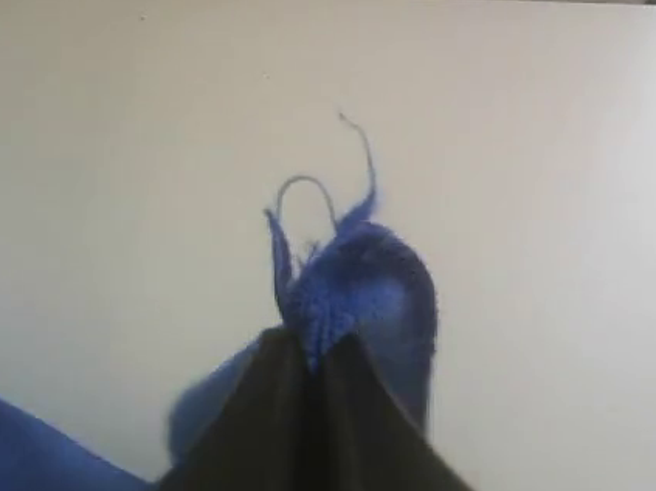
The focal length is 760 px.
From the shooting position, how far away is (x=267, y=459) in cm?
8.2

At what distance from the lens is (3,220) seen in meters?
0.54

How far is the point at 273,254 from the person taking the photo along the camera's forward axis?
0.52 meters

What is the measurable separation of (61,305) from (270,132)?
0.639 feet

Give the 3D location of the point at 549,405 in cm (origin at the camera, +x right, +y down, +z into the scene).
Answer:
(13.1, 9.4, 46.8)

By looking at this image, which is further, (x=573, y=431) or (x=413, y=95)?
(x=413, y=95)

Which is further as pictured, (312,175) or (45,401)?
(312,175)

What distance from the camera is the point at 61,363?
482 mm

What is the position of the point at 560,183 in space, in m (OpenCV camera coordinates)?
(0.165, -0.044, 0.547)

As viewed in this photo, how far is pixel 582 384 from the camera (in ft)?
1.56

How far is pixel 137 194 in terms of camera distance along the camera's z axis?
1.790 feet

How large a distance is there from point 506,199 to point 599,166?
7.4 centimetres

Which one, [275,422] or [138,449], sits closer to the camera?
[275,422]

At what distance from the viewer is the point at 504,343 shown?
0.49 m

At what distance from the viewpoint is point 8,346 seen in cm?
48.8

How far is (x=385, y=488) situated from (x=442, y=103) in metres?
0.53

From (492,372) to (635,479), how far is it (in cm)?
9.4
